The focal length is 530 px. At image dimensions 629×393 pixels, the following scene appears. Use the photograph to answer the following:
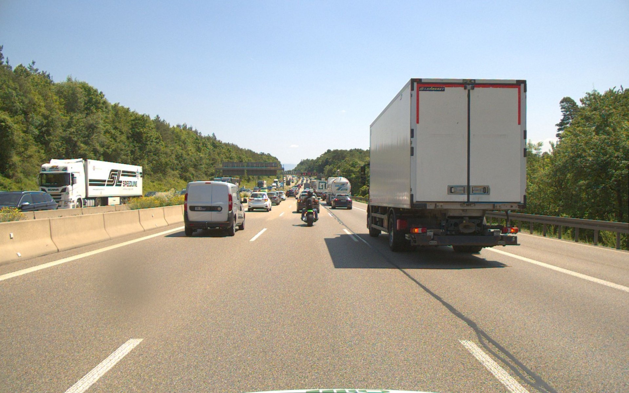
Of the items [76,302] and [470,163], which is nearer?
[76,302]

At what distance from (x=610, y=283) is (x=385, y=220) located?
8852 mm

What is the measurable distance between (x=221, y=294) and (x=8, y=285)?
12.1 ft

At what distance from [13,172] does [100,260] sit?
57429 mm

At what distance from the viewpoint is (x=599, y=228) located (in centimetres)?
1834

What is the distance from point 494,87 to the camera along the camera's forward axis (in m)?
11.3

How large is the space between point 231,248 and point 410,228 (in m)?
4.97

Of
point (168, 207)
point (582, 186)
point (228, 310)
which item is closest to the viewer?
point (228, 310)

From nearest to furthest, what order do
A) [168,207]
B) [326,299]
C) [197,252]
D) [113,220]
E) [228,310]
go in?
1. [228,310]
2. [326,299]
3. [197,252]
4. [113,220]
5. [168,207]

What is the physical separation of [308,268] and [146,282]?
3.33 m

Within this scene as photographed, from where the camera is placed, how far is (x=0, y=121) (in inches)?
2325

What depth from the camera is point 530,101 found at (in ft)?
37.2

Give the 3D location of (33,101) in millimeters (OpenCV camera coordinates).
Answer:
(-38178, -11719, 70574)

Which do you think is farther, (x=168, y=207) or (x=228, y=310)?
(x=168, y=207)

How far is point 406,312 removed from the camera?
684cm

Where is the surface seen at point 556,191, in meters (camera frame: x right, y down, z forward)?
(16.08, -0.13, 35.96)

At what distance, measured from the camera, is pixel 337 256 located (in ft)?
43.1

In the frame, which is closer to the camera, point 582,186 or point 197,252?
point 197,252

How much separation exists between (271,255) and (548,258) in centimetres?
675

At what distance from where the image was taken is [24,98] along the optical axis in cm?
6805

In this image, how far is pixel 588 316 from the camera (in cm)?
674

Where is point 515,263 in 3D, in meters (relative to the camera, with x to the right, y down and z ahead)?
(4.44, 1.52, 11.97)

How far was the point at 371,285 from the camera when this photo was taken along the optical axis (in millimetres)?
8861
